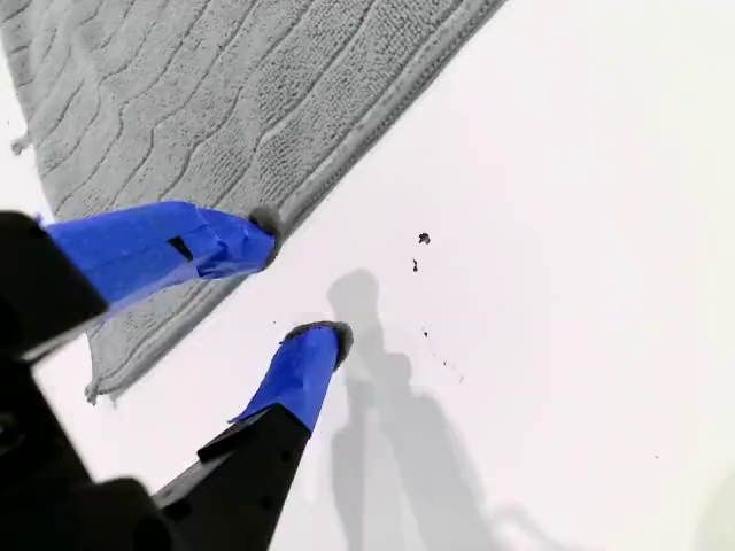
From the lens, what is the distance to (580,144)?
0.443 feet

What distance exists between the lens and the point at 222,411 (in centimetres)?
19.6

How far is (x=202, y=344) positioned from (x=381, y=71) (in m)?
0.12

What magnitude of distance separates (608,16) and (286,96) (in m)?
0.11

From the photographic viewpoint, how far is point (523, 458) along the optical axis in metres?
0.14

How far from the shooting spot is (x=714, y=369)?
11.6 centimetres

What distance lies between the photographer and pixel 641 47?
129 millimetres

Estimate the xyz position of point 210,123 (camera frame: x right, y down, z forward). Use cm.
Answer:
(-6.5, -6.1, 21.0)

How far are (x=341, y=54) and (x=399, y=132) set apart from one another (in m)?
0.04

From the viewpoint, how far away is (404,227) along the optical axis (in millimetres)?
162

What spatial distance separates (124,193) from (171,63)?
62 millimetres

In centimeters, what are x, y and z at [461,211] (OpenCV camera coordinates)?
(2.6, -1.9, 15.3)

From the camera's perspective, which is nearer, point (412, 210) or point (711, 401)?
point (711, 401)

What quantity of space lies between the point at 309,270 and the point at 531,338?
0.261 ft

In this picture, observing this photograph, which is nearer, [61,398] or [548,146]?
[548,146]

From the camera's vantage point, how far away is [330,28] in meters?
0.18

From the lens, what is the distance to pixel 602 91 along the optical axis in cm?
13.3

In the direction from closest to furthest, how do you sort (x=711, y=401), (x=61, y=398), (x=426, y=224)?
(x=711, y=401) < (x=426, y=224) < (x=61, y=398)

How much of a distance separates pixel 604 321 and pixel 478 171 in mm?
54

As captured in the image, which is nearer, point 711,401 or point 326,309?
point 711,401

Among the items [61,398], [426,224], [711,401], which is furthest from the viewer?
[61,398]

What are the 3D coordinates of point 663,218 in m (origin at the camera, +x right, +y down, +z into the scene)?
(0.069, -0.013, 0.124)

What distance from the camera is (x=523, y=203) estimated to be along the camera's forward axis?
143 mm
